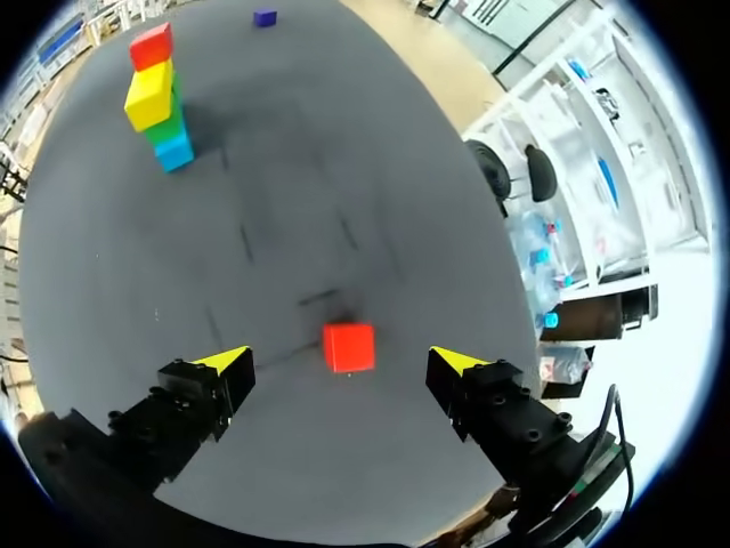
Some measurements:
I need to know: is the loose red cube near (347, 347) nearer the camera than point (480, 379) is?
No

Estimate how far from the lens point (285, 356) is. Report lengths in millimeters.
Around 172 millimeters

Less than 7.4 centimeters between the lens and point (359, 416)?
No

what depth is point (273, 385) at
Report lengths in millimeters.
Around 164 millimeters

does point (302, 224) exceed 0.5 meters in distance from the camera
No

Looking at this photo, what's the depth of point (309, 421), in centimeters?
Around 16.5 centimeters

